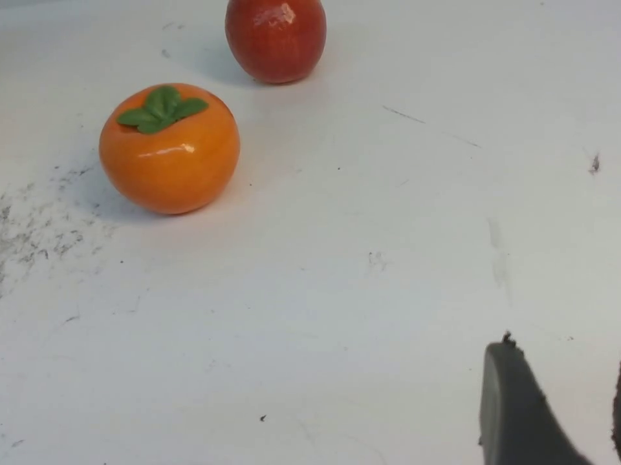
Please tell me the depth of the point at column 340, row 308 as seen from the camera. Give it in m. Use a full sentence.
In camera coordinates, the point at column 340, row 308 has a depth of 0.296 meters.
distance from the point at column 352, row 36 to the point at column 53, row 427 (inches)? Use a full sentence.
The 3D distance between the point at column 352, row 36 and the point at column 53, row 427 comes to 16.3 inches.
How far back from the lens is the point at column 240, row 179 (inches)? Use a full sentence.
In this image, the depth of the point at column 240, row 179 is roughly 15.5 inches.
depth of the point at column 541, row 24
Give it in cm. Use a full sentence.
From the lens, the point at column 541, row 24 is about 50.7 centimeters away.
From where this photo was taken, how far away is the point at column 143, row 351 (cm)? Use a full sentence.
The range from the camera to the point at column 143, row 351 is 29.5 centimeters.
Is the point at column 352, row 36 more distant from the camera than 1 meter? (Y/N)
N
